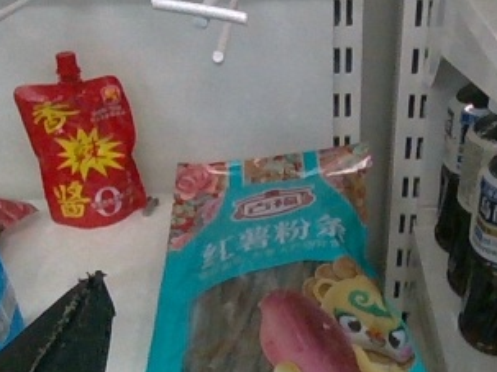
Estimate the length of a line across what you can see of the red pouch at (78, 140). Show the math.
True span ≈ 9.3 cm
Opposite edges: (37, 153), (134, 123)
Span in the image = √((134 − 37)² + (153 − 123)²) = 102 px
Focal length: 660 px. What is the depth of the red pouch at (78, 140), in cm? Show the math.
Depth = focal length × true span / span in the image = 660 × 9.3 / 102 = 60.2 cm
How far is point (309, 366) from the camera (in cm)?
43.1
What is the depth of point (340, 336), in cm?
45.9
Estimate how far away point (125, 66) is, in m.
0.63
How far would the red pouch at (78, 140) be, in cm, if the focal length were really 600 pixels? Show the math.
Depth = focal length × true span / span in the image = 600 × 9.3 / 102 = 54.7 cm
